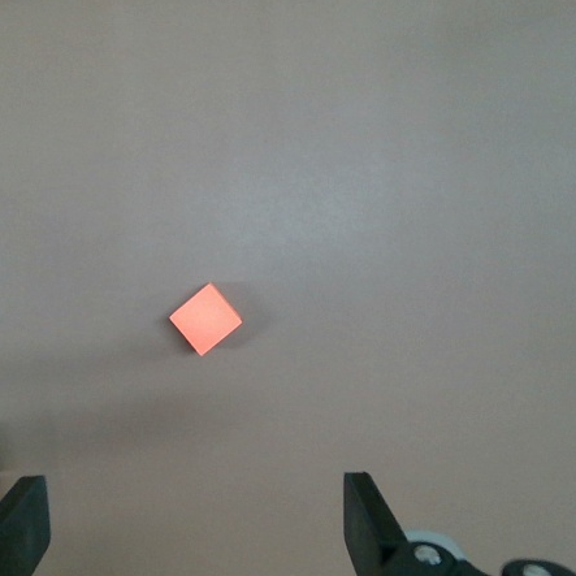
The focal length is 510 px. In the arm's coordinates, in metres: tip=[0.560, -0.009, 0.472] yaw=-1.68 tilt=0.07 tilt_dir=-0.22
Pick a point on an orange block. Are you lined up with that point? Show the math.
Orange block: pixel (204, 317)
Where the gripper would land: (215, 333)
Error right in the image: about -0.011 m
Error up in the image: about 0.018 m
Image right, in the arm's axes = (cos(yaw), sin(yaw)) = (cos(-1.68), sin(-1.68)) = (-0.109, -0.994)
Image up, in the arm's axes = (-sin(yaw), cos(yaw)) = (0.994, -0.109)
Move = error right * image right + error up * image up = -0.011 * (-0.109, -0.994) + 0.018 * (0.994, -0.109) = (0.019, 0.009) m
New position = tip + move = (0.560, -0.009) + (0.019, 0.009) = (0.579, 0.000) m
Distance to move = sqrt(0.019^2 + 0.009^2) = 0.021 m
Lined up (within 0.02 m)? 0.021 >= 0.02, so no
